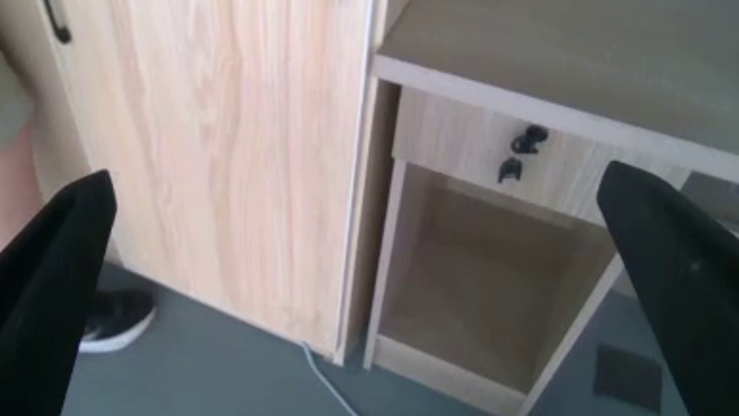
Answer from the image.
Query: How far off is the surface at (313, 338) from whoever took this picture?
Result: 93.0 centimeters
Query: The surface at (578, 125) and the surface at (350, 188): how much farther off is the second one?
Result: 14.1 centimeters
Query: Depth estimate for the surface at (390, 300), please.
Result: 91.5 centimeters
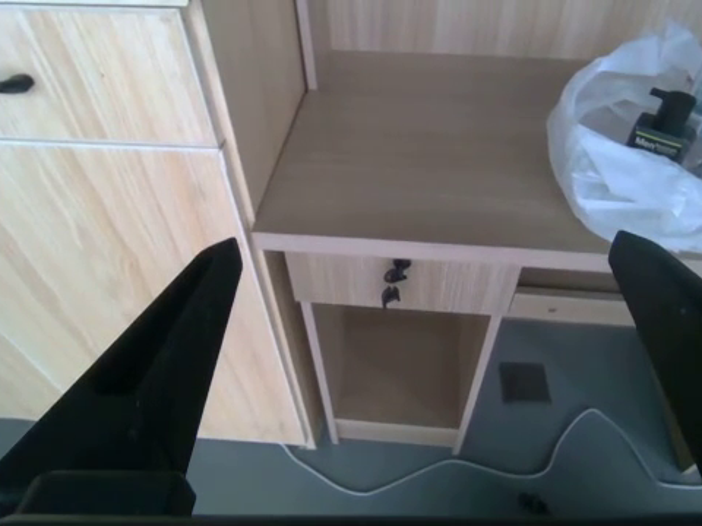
Query: How far off is the surface at (296, 62) from whoever took this picture?
Result: 62.4 centimeters
Query: Depth estimate for the surface at (375, 317), please.
Result: 99.2 centimeters
